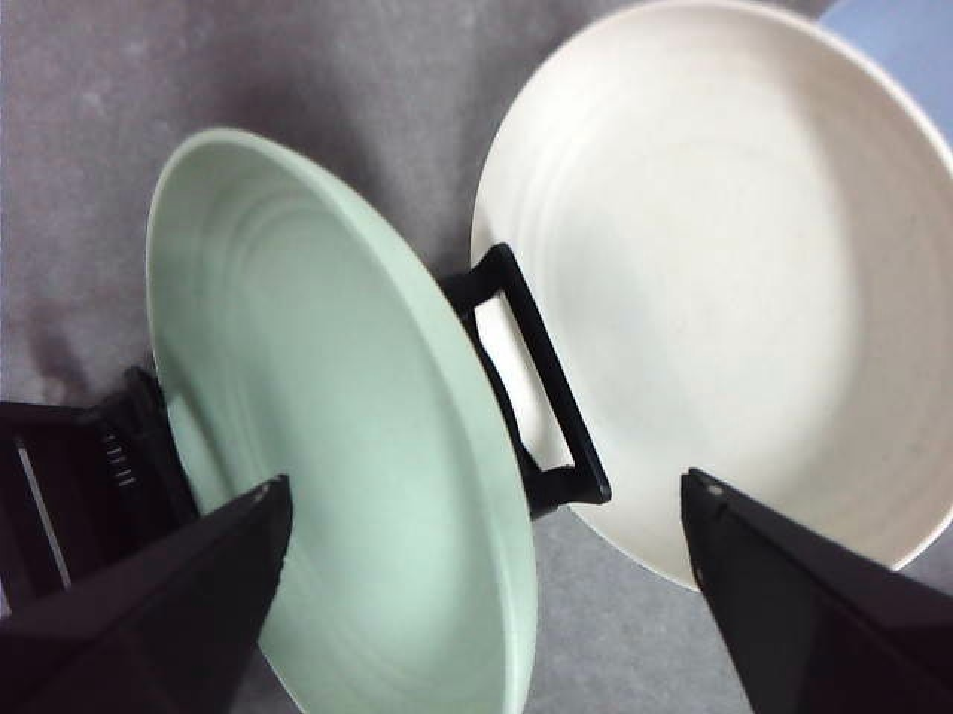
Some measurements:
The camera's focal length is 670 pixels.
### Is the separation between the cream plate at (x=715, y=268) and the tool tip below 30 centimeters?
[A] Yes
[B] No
A

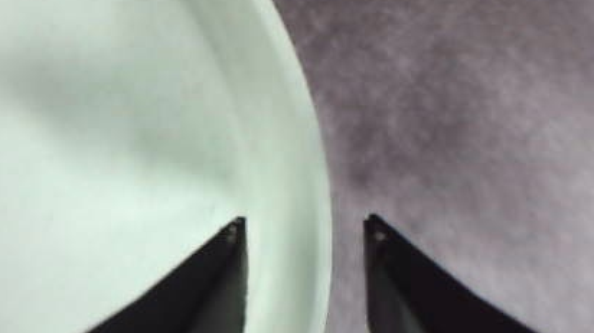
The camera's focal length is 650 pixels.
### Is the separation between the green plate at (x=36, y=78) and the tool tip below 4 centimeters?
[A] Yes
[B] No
B

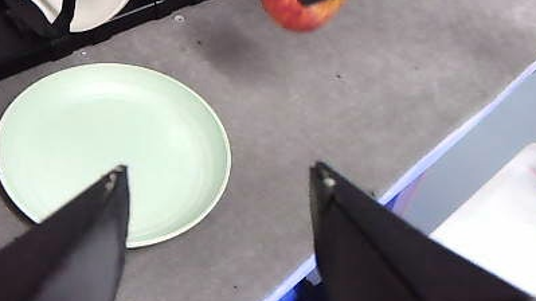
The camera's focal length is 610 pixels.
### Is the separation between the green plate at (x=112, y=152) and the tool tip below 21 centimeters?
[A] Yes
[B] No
B

